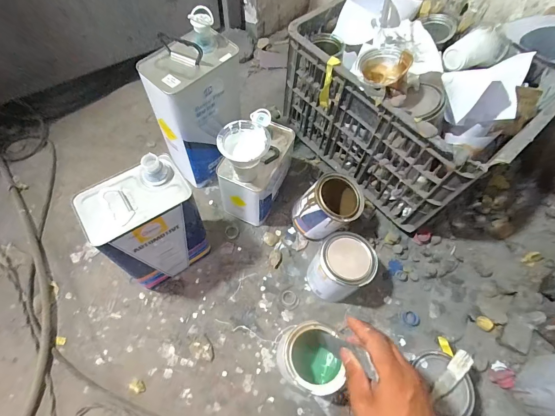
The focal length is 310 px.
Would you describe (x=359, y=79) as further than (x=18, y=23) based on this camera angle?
No

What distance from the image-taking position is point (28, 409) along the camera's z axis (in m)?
0.539

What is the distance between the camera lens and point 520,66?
2.036ft

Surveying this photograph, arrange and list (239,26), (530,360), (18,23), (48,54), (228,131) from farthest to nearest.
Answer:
(239,26) > (48,54) > (18,23) > (530,360) > (228,131)

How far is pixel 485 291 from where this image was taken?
702mm

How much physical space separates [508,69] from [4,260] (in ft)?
3.642

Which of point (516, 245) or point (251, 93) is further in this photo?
point (251, 93)

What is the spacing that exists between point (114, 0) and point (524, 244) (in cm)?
116.7

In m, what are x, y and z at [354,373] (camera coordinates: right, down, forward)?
(0.079, 0.174, 0.334)

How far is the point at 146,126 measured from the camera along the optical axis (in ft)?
3.046

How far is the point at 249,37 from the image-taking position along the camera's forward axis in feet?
3.404

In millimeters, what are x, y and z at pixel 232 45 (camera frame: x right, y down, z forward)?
(-86, -304, 581)

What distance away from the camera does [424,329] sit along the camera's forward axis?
2.203 feet

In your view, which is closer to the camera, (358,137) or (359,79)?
(359,79)

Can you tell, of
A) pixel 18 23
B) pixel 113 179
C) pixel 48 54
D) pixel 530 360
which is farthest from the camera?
pixel 48 54

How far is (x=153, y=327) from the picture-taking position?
625mm

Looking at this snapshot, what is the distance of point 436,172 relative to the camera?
1.931ft

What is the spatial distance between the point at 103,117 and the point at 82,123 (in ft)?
0.199

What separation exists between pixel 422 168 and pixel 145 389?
2.162 ft

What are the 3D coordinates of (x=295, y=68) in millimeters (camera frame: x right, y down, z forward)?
(39, -321, 723)

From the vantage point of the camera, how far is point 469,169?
52.3 cm

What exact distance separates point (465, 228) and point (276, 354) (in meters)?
0.530

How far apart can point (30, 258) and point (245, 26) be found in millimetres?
911
